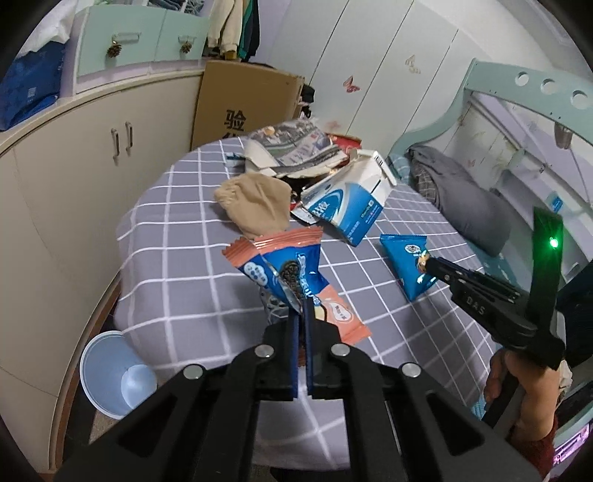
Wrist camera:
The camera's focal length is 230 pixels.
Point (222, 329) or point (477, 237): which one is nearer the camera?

Point (222, 329)

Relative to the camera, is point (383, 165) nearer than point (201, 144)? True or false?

True

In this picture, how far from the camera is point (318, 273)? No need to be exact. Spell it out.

Fifteen centimetres

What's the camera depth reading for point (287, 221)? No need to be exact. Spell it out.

Twenty-three centimetres

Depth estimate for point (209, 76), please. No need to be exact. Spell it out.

Seventy-seven centimetres

